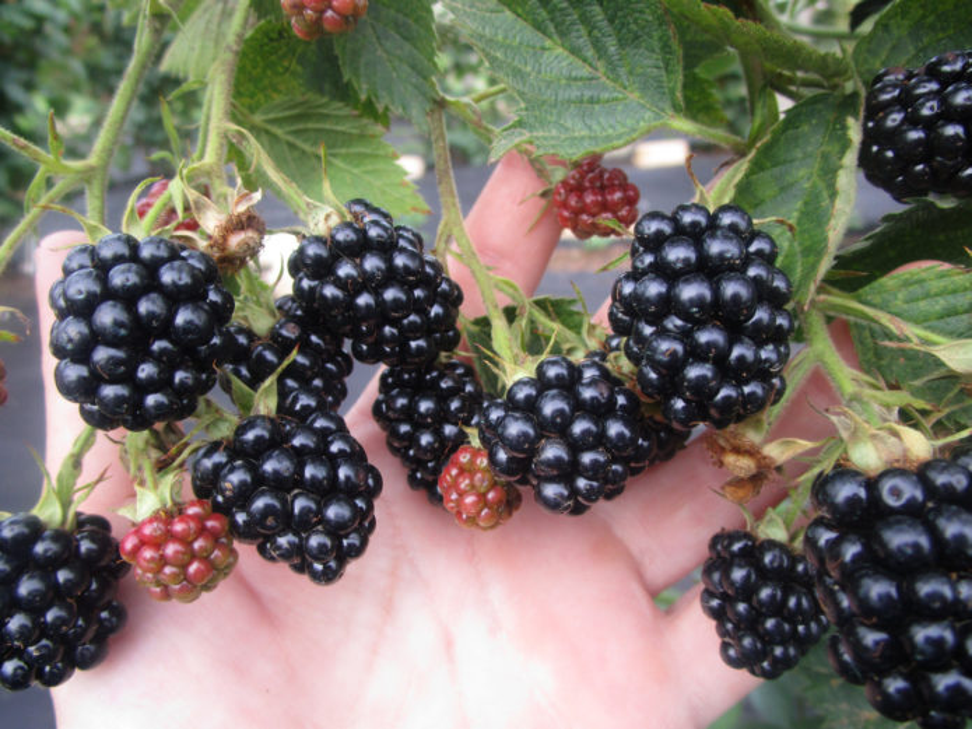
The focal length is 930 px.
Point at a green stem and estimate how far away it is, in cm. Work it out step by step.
Location: (462, 235)
Endpoints: (434, 107), (506, 361)
Size in pixels = √((506 - 434)² + (361 - 107)²) = 264 px
Real size ≈ 3.9 cm
Depth = focal length × real size / size in pixels = 930 × 3.9 / 264 = 13.7 cm
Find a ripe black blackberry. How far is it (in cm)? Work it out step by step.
Location: (704, 314)
Endpoints: (684, 204), (723, 426)
Size in pixels = √((723 - 684)² + (426 - 204)²) = 225 px
Real size ≈ 2.7 cm
Depth = focal length × real size / size in pixels = 930 × 2.7 / 225 = 11.2 cm
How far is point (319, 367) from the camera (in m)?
0.123
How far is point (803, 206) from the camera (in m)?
0.124
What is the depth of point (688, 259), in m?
0.109
